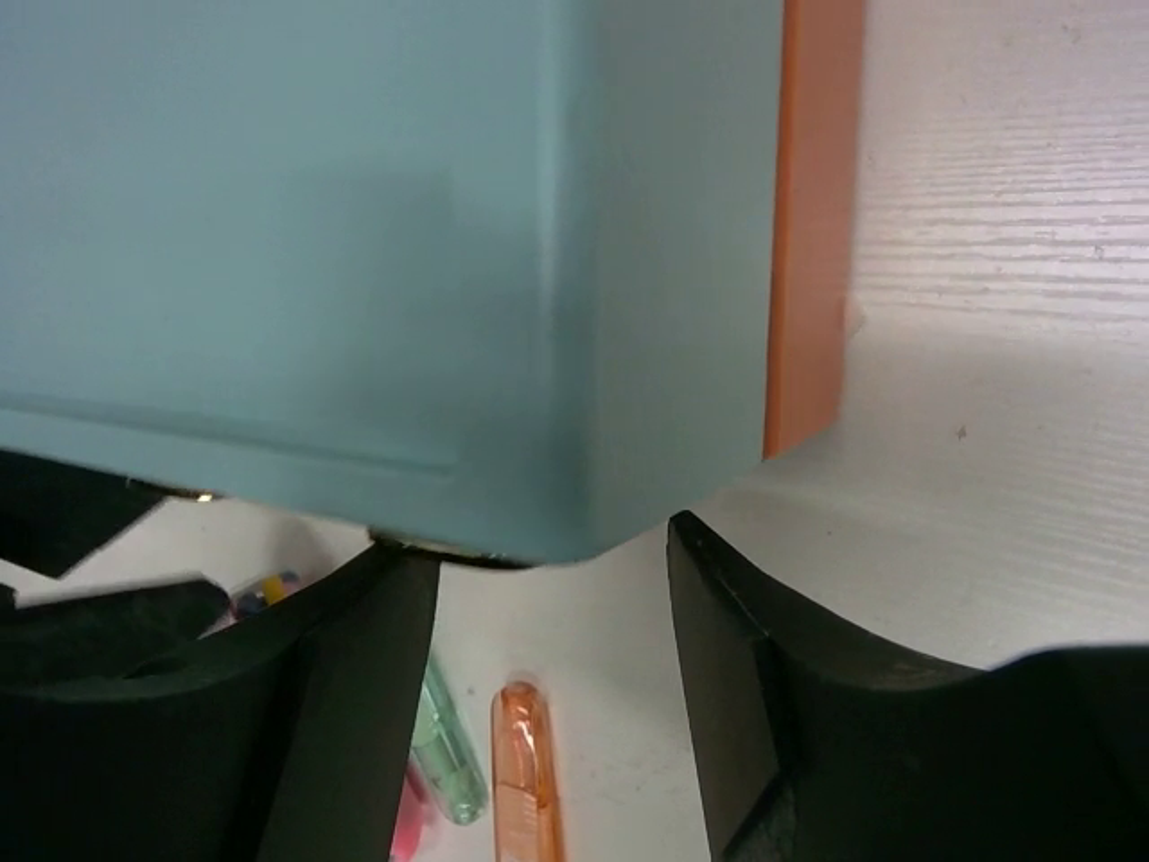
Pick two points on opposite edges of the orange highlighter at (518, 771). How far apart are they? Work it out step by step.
Physical size ≈ 2.4 cm
Endpoints: (493, 772), (554, 770)
Apparent size = √((554 − 493)² + (772 − 770)²) = 61 px
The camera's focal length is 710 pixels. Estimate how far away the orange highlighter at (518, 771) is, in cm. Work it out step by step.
Distance = focal length × physical size / apparent size = 710 × 2.4 / 61 = 27.9 cm
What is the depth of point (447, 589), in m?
0.284
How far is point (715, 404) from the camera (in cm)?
10.6
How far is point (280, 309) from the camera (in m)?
0.093
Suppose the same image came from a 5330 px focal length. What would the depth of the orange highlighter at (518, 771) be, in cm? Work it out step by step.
Distance = focal length × physical size / apparent size = 5330 × 2.4 / 61 = 209.7 cm
